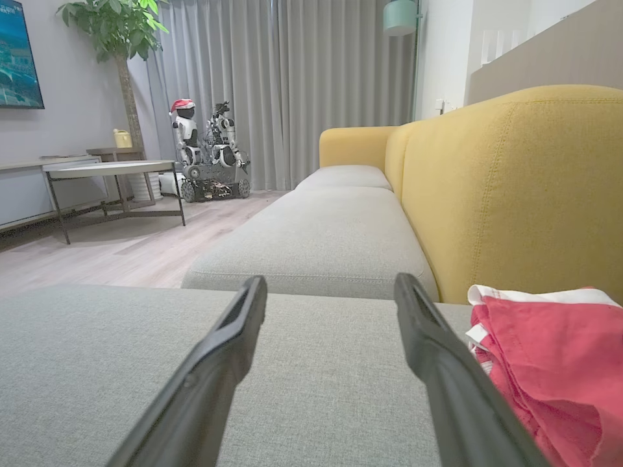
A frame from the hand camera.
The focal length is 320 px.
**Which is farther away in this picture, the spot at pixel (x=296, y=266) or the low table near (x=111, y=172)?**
the low table near (x=111, y=172)

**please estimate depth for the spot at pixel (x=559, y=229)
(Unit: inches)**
19.1 in

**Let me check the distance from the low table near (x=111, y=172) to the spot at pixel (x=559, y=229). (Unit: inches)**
89.2 in

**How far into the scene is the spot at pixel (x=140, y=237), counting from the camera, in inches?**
85.3 in

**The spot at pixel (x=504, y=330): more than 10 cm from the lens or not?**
yes

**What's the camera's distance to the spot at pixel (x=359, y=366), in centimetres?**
30.1 cm

